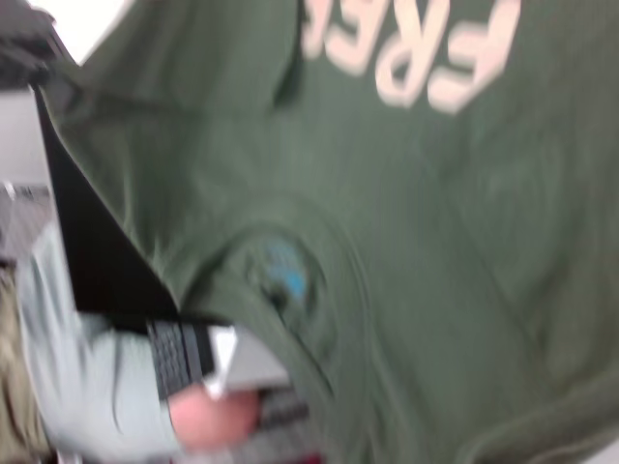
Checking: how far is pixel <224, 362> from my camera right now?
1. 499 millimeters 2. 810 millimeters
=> 2
